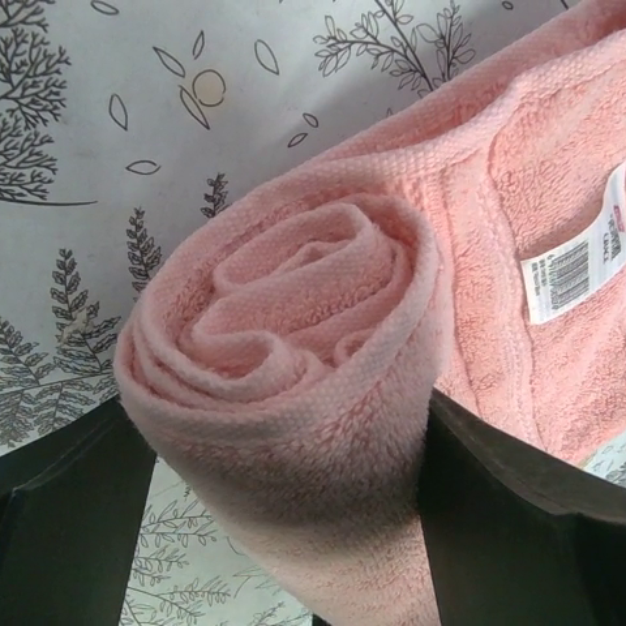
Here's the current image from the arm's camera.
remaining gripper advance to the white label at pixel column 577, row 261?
4.1 centimetres ahead.

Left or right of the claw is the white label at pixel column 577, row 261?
The answer is right.

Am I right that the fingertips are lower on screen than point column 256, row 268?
Yes.

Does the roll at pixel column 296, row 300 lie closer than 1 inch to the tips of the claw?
No

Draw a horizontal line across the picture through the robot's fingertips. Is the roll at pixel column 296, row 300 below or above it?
The roll at pixel column 296, row 300 appears above the robot's fingertips in the picture.

